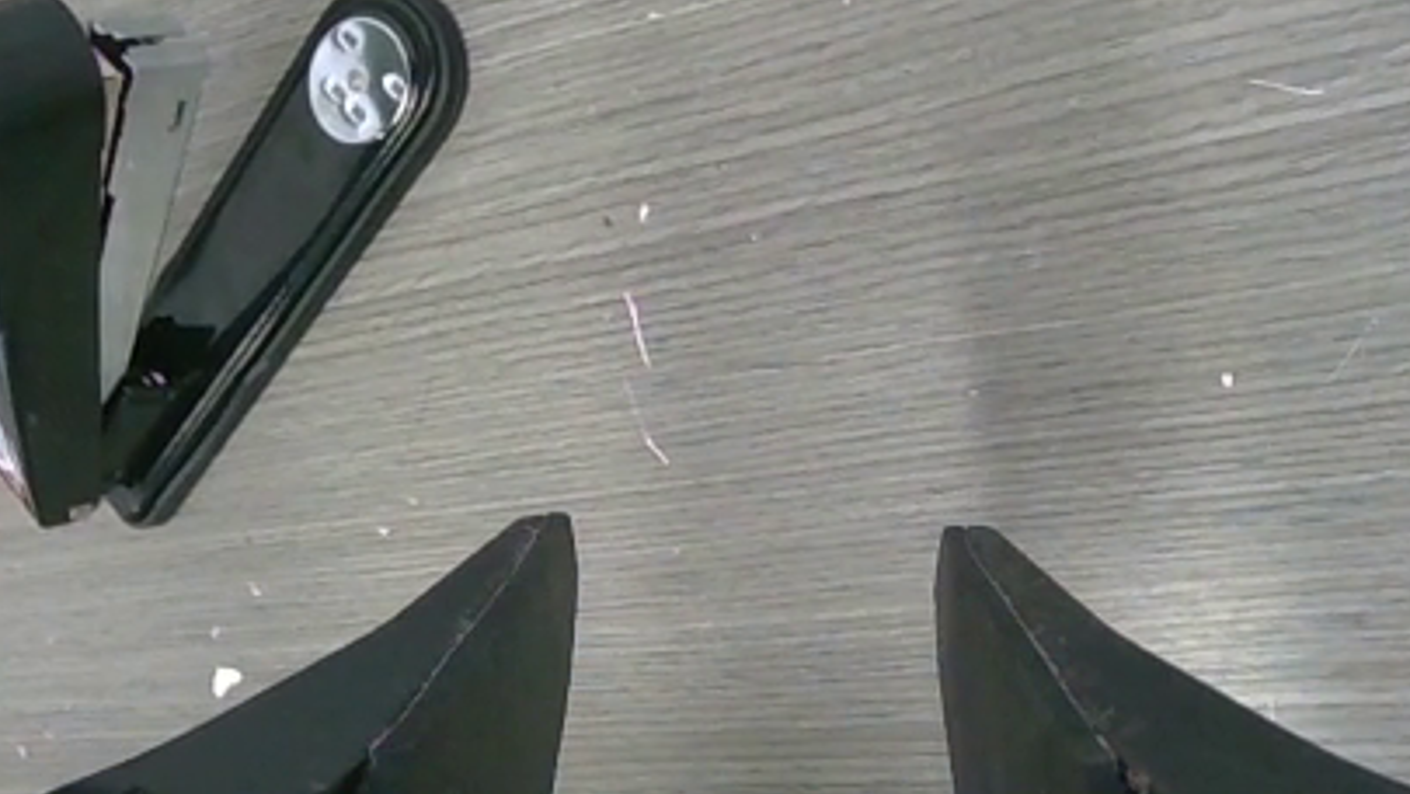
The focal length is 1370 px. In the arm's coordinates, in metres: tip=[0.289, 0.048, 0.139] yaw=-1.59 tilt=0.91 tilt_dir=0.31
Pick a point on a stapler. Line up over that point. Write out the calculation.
Stapler: pixel (113, 363)
Spot straight below the gripper: (1017, 458)
Error right in the image ≈ -0.193 m
Error up in the image ≈ 0.018 m
Image right, in the arm's axes = (cos(yaw), sin(yaw)) = (cos(-1.59), sin(-1.59)) = (-0.019, -1.000)
Image up, in the arm's axes = (-sin(yaw), cos(yaw)) = (1.000, -0.019)
Move = error right × image right + error up × image up = -0.193 × (-0.019, -1.000) + 0.018 × (1.000, -0.019) = (0.022, 0.193) m
Goal = tip + move = (0.289, 0.048) + (0.022, 0.193) = (0.311, 0.241) m
Length of the move = √(0.022² + 0.193²) = 0.194 m
Lined up already (within 0.02 m)? 0.194 ≥ 0.02, so no
